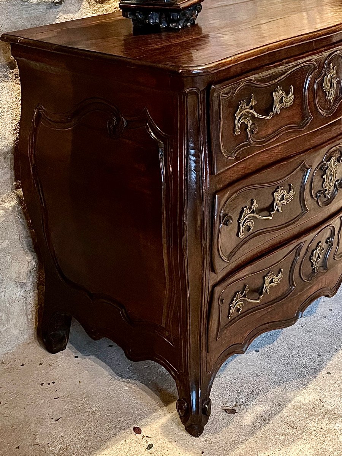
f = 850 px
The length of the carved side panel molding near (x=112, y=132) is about 0.6m.
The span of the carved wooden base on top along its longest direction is 0.2m.
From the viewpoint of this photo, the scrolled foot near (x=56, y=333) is 2.5m away.
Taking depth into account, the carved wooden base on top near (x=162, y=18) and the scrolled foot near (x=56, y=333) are 1.0m apart.
